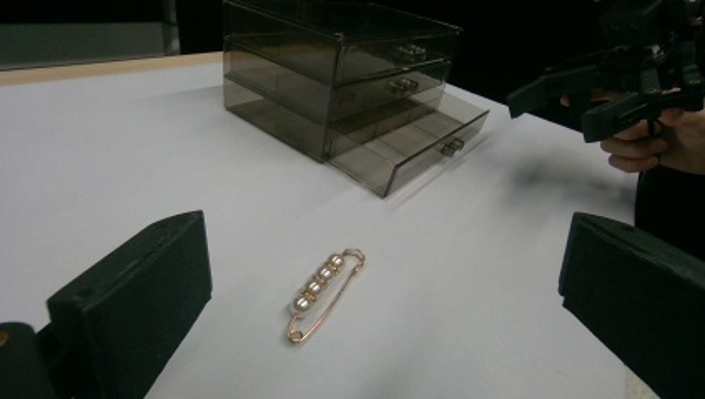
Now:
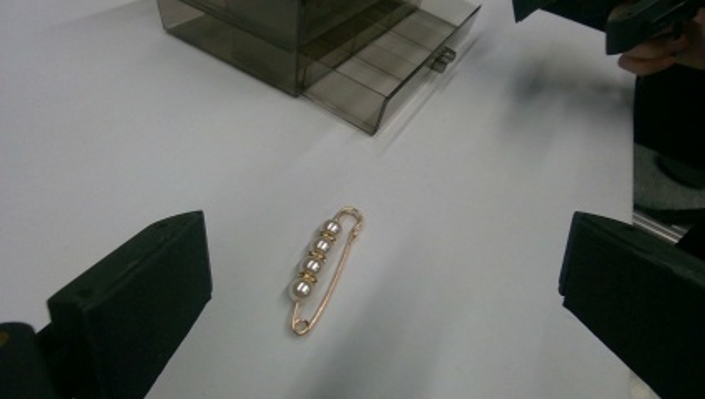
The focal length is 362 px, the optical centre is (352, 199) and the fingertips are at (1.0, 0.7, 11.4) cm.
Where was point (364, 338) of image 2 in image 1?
[353, 355]
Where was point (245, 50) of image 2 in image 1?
[286, 125]
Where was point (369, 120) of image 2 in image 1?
[382, 185]
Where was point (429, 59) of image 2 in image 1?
[438, 144]
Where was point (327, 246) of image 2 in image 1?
[329, 274]
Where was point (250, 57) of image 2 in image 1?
[289, 130]
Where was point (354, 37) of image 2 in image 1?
[377, 123]
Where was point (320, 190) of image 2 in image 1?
[330, 233]
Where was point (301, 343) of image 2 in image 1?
[294, 351]
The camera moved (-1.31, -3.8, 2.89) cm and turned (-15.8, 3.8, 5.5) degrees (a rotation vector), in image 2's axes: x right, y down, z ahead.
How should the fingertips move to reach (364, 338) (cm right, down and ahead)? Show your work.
Match in image 1: (353, 355)
Lens distortion: small
Without the rotation = (353, 355) rotated by (15.8, -3.8, -5.5) degrees = (339, 247)
Disparity in y = 247 - 338 = -91 px
Pixels from centre = 247 - 199 = 48 px
Depth = (focal length · move down - pixels from centre · move ahead) / disparity = (362 · (-3.8) - 48 · 2.89) / (-91) = (-1375.6 - 138.72) / (-91) = -1514.32 / (-91) = 16.6 cm
Right of the camera = (x - centre x) · depth / focal length = (364 - 352) · 16.6 / 362 = 0.6 cm
Down from the camera = (y - centre y) · depth / focal length = (338 - 199) · 16.6 / 362 = 6.4 cm
From the fingertips = (right, down, depth) - fingertips = (0.6, 6.4, 16.6) - (1.0, 0.7, 11.4) = (-0.4, 5.7, 5.2) cm
Would closing now pinch that exact spot? no
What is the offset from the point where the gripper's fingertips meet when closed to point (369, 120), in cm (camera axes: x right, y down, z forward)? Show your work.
Match in image 1: (382, 185)
Lens distortion: small
Without the rotation = (382, 185) rotated by (15.8, -3.8, -5.5) degrees = (352, 80)
Disparity in y = 80 - 120 = -40 px
Pixels from centre = 80 - 199 = -119 px
Depth = (focal length · move down - pixels from centre · move ahead) / disparity = (362 · (-3.8) - (-119) · 2.89) / (-40) = (-1375.6 - (-343.91)) / (-40) = -1031.69 / (-40) = 25.8 cm
Right of the camera = (x - centre x) · depth / focal length = (369 - 352) · 25.8 / 362 = 1.2 cm
Down from the camera = (y - centre y) · depth / focal length = (120 - 199) · 25.8 / 362 = -5.6 cm
From the fingertips = (right, down, depth) - fingertips = (1.2, -5.6, 25.8) - (1.0, 0.7, 11.4) = (0.2, -6.3, 14.4) cm
Would closing now pinch that exact spot? no
